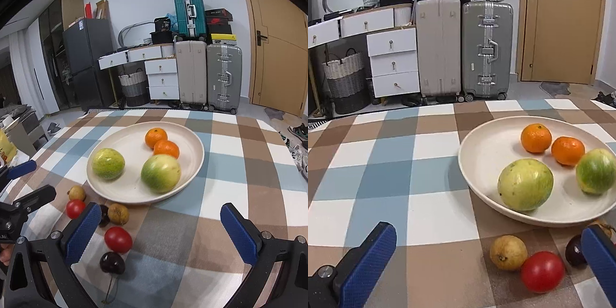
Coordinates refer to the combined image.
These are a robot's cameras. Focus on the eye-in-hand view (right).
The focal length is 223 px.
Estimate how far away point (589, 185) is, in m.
0.21
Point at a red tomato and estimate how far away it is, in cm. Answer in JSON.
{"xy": [543, 271], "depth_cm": 13.6}
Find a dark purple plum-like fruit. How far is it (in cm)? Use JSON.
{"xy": [574, 254], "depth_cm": 15.6}
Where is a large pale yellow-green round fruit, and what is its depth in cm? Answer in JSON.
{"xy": [525, 184], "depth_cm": 18.4}
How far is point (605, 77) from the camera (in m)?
2.09
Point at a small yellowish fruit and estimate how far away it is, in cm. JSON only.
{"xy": [508, 252], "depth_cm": 15.1}
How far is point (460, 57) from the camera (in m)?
1.41
